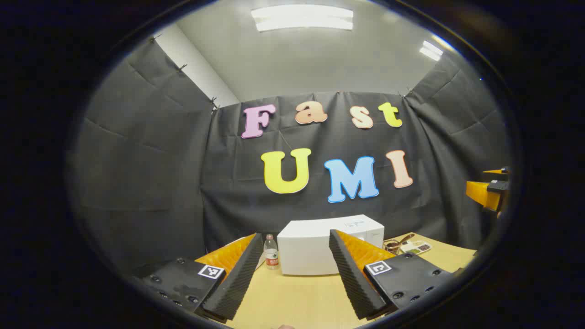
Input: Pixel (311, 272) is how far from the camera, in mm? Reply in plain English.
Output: From the viewpoint of this photo, pixel (311, 272) is 492 mm away.
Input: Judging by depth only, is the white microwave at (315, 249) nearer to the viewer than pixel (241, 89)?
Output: Yes
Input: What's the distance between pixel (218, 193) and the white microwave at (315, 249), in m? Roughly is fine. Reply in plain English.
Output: The real-world distance between pixel (218, 193) and the white microwave at (315, 249) is approximately 0.81 m.
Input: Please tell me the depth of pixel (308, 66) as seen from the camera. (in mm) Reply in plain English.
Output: The depth of pixel (308, 66) is 2002 mm.
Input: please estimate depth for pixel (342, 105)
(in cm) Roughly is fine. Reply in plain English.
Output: The z-distance from the camera to pixel (342, 105) is 118 cm.
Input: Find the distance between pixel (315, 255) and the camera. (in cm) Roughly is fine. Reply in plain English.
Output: The distance from the camera to pixel (315, 255) is 50 cm.
